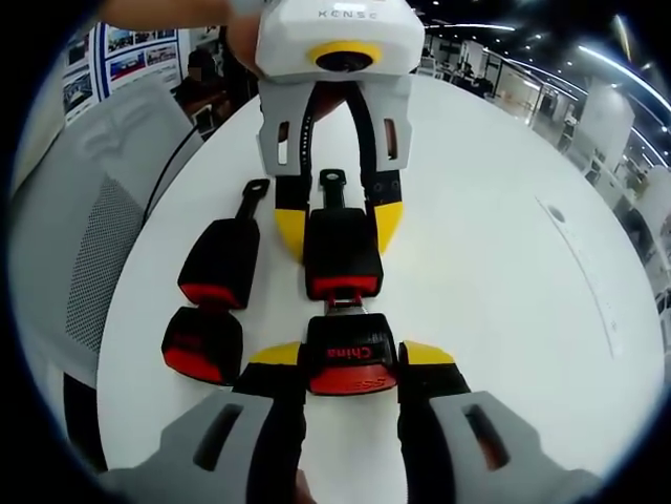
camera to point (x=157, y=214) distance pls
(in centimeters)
20.7
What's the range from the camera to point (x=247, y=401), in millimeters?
56
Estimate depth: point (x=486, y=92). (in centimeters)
271.8
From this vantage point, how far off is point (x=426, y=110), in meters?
0.432
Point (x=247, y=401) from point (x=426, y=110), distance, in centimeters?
59.0
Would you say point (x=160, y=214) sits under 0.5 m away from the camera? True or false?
True.
